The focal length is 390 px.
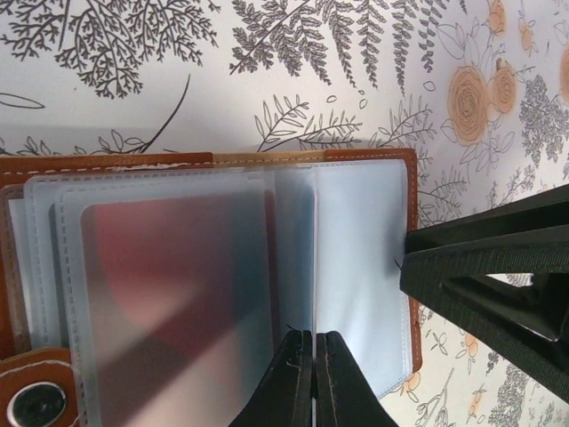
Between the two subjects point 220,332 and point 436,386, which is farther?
point 436,386

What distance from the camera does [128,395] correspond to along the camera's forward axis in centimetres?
9.6

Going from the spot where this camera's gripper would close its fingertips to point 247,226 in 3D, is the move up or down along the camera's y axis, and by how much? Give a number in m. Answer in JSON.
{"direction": "up", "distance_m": 0.030}

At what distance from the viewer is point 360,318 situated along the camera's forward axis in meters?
0.14

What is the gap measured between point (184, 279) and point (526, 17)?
0.832 ft

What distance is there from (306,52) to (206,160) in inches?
2.12

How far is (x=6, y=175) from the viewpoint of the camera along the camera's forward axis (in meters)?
0.09

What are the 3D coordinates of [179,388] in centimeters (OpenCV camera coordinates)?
(-2.8, 4.7, 10.4)

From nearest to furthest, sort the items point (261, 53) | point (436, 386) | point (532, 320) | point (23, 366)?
point (23, 366)
point (261, 53)
point (532, 320)
point (436, 386)

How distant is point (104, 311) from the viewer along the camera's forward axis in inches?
3.60

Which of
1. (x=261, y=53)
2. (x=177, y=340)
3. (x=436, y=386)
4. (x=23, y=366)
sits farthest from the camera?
(x=436, y=386)

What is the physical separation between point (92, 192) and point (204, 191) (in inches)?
1.04

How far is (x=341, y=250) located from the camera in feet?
0.44

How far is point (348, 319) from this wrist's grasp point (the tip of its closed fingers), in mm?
48

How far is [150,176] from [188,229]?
0.02 m

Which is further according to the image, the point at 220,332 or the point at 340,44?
the point at 340,44

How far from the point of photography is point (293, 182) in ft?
0.40

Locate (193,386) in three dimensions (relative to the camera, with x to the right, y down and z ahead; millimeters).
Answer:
(-25, 47, 107)

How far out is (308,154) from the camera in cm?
13.4

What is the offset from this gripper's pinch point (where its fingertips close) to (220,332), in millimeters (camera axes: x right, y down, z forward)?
(-25, -1, 15)

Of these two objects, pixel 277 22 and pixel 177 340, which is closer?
pixel 177 340

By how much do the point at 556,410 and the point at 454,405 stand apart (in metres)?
0.18

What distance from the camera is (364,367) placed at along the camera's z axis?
5.73 inches

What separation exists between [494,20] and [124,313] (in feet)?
0.75

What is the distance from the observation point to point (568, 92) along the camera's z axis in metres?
0.27

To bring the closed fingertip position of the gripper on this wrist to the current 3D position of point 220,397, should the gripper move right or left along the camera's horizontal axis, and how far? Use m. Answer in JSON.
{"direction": "left", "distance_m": 0.026}

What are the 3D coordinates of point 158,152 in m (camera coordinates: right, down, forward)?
(-0.034, -0.017, 0.107)
